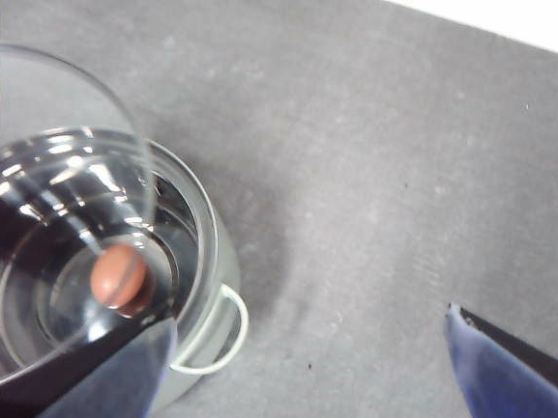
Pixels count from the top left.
Prompt: How far laterally do the gripper fingers have to travel to be aligned with the pot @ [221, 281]? No need to be exact. Say it as you would aloud.
Response: Left by seven centimetres.

Prompt: Can you tell me the distance from the gripper's fingers to the reddish-brown egg? No need to be exact. Say it as you would aloud.
Response: Thirty centimetres.

Prompt: How far forward along the approach axis does the pot sit relative to the gripper's fingertips? No need to be exact. Say it as you would aloud.
Response: Nineteen centimetres.

